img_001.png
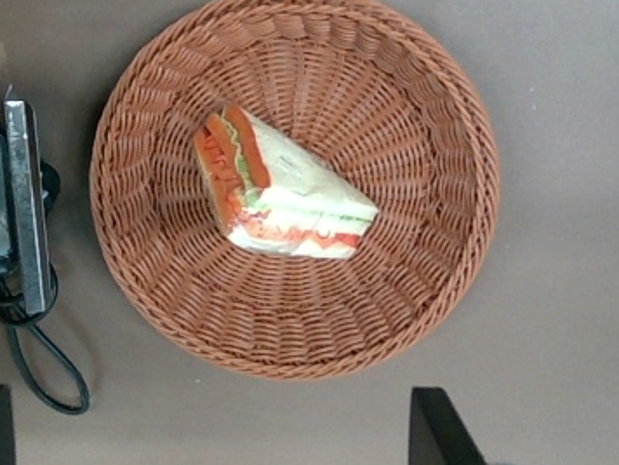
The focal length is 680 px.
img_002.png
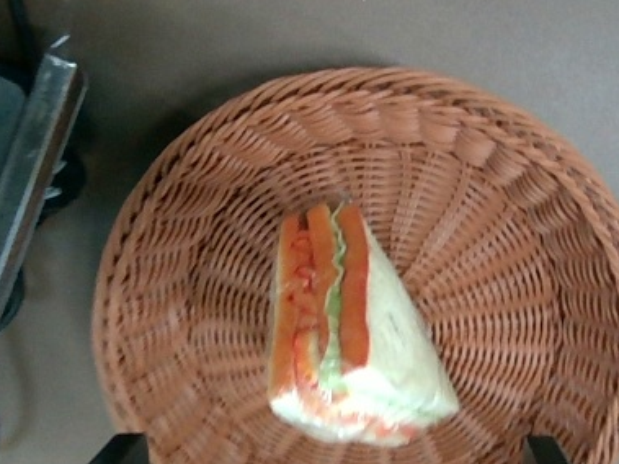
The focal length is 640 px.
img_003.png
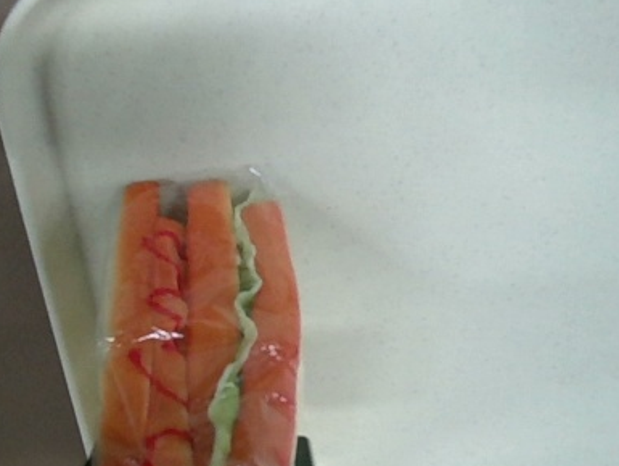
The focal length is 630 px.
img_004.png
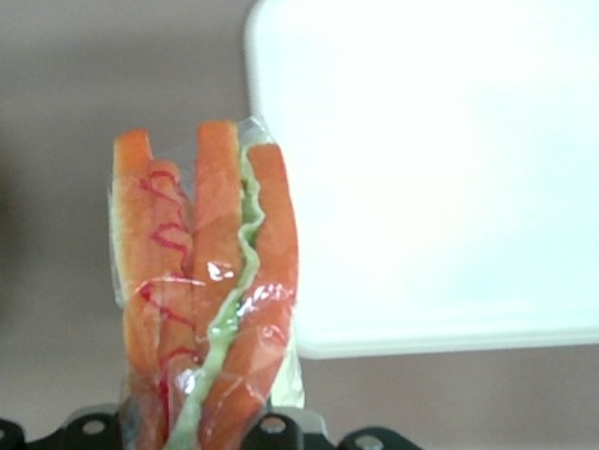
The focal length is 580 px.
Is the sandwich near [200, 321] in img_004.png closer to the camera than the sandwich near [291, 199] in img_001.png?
yes
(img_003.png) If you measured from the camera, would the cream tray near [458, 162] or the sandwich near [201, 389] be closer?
the sandwich
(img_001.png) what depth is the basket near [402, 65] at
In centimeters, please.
47.6 centimeters
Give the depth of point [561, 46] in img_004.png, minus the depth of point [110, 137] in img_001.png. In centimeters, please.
-10.5 centimeters
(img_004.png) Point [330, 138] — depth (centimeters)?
37.6 centimeters
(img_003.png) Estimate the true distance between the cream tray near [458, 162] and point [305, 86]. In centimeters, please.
5.1 centimeters
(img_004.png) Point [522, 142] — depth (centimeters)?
38.3 centimeters
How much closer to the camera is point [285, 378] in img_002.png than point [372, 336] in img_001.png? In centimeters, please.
27.5 centimeters
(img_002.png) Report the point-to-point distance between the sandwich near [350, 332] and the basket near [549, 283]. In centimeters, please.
14.8 centimeters
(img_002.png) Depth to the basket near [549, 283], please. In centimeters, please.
34.7 centimeters
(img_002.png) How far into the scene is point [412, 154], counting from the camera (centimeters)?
34.1 centimeters
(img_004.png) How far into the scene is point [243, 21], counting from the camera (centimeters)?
34.5 centimeters
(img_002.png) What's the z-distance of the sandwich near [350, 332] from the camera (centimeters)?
26.1 centimeters
